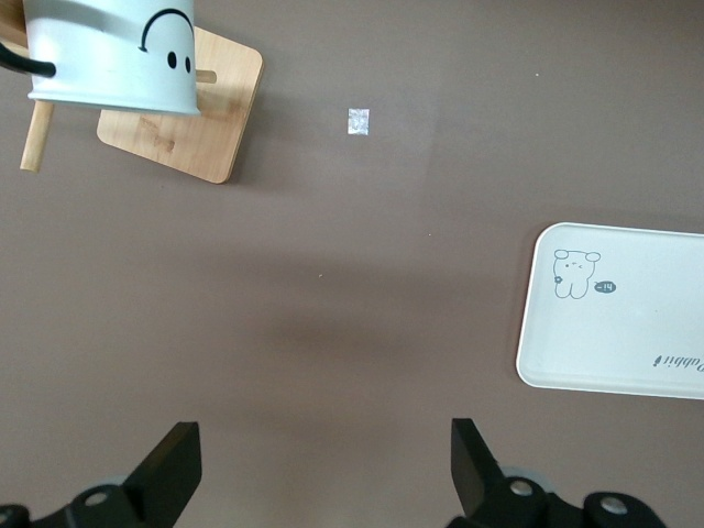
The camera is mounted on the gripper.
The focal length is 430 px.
Is the white smiley cup at <101, 54> right of the gripper or left of it?
1: right 2: left
Answer:
2: left
remaining end effector advance to the white smiley cup at <101, 54>?
1: 48 mm 2: 30 mm 3: 123 mm 4: 77 mm
Answer:
4: 77 mm
In the image seen by the wrist camera, must the arm shift upward or downward to aim at the white smiley cup at <101, 54>?
1: up 2: down
Answer:
1: up
